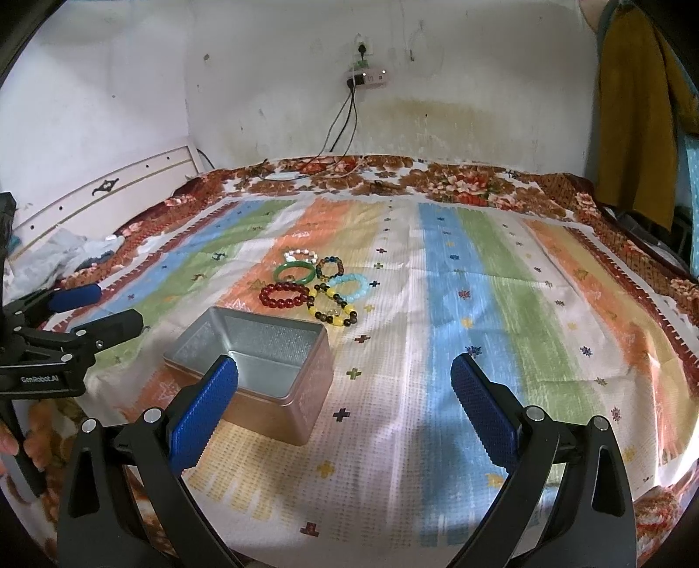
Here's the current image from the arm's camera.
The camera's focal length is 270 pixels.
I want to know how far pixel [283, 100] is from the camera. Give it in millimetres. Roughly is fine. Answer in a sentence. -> Its depth is about 986 mm.
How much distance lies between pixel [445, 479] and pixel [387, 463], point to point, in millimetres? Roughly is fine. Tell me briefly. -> About 51 mm, straight-line.
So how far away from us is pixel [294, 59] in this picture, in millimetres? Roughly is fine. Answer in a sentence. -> Pixel [294, 59] sits about 859 mm away.
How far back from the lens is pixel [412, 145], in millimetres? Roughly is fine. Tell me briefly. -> 1015 mm.
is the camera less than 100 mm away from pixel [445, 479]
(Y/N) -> N
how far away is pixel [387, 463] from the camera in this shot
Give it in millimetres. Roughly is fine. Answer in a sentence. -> The depth is 182 mm.
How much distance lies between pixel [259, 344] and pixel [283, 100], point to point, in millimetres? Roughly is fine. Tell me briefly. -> About 1170 mm apart.
